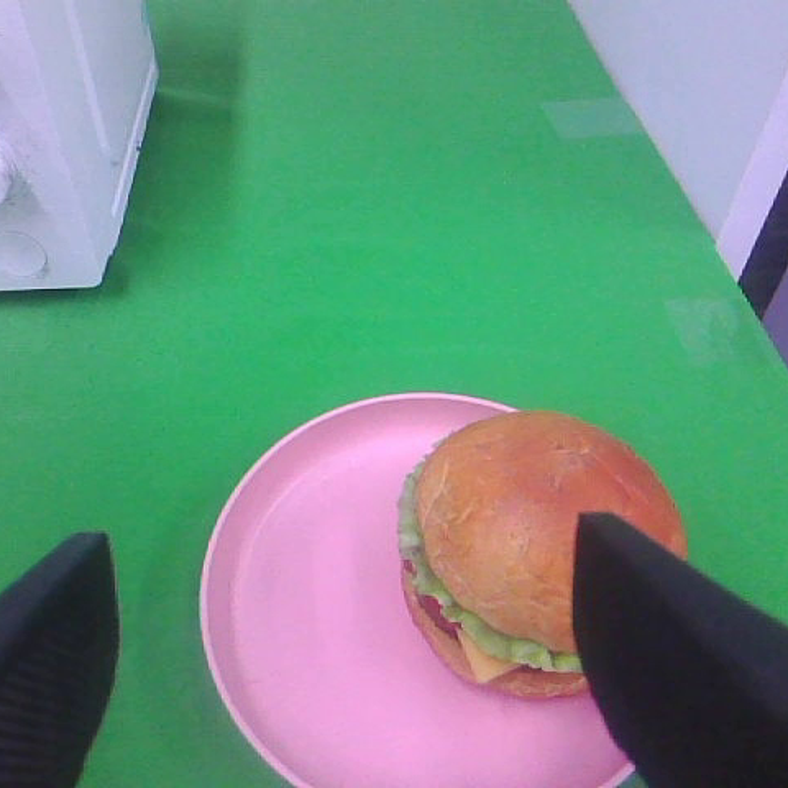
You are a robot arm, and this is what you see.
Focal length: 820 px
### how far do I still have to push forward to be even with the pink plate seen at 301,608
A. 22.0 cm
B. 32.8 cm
A

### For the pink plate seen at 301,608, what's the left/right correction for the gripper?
left by 1.1 cm

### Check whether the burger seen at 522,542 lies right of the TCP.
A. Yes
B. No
A

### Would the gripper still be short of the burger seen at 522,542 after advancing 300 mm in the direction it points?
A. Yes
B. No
B

